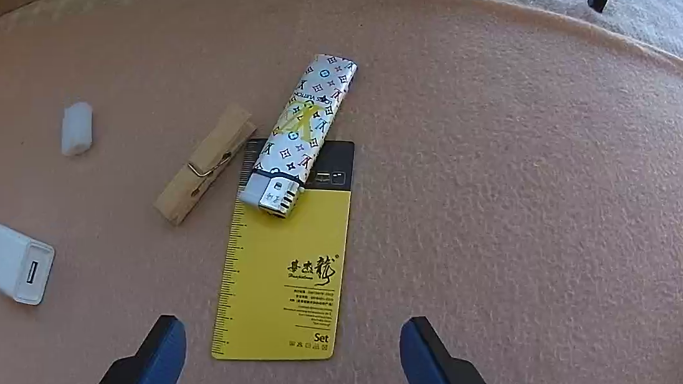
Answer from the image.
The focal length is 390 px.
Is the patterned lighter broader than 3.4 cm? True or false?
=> false
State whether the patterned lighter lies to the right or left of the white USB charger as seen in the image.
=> right
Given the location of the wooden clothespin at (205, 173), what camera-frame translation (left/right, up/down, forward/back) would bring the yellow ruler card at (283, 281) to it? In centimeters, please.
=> 3.5 cm to the left; 4.5 cm up; 1.2 cm forward
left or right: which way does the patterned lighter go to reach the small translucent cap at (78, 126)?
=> left
